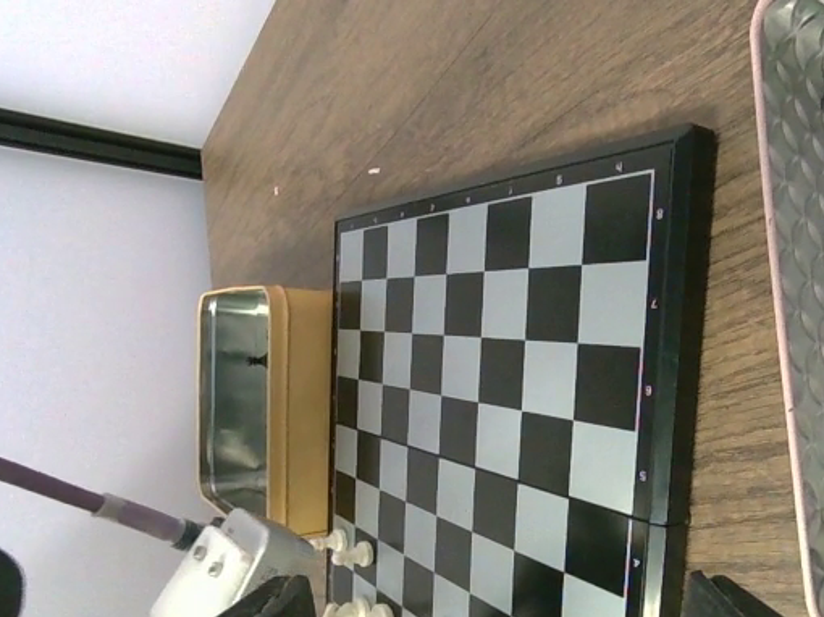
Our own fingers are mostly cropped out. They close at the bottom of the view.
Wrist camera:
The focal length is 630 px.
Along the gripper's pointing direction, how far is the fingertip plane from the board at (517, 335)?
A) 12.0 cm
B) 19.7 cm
B
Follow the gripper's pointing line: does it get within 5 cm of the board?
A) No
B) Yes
B
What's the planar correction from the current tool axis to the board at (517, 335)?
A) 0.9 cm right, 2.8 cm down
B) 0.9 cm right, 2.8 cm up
A
